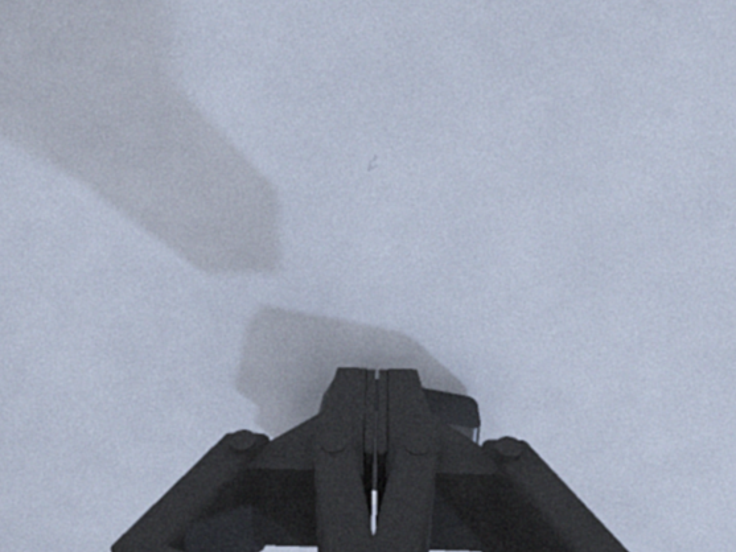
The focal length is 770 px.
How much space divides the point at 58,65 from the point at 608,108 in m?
0.10

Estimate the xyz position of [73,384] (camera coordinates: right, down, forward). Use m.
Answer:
(-0.066, 0.024, 0.173)

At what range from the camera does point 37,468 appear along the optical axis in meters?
0.19

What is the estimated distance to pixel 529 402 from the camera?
0.17 m

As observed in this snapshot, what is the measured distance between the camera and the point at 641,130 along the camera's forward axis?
0.451 feet

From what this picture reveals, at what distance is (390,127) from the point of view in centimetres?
13.7

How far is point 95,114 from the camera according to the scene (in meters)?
0.14

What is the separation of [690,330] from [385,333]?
0.213ft

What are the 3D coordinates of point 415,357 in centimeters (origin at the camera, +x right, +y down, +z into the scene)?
(1.0, 1.8, 16.8)

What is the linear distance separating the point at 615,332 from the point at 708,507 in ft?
0.22

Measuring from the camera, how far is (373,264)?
0.506ft

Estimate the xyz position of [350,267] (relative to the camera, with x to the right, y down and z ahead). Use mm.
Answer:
(-3, -2, 154)

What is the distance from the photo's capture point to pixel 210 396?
0.17m

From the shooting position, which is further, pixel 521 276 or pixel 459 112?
pixel 521 276

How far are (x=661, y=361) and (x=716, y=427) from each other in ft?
0.09

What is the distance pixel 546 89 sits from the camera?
0.436 feet

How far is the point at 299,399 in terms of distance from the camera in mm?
175

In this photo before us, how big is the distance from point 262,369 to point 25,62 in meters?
0.08
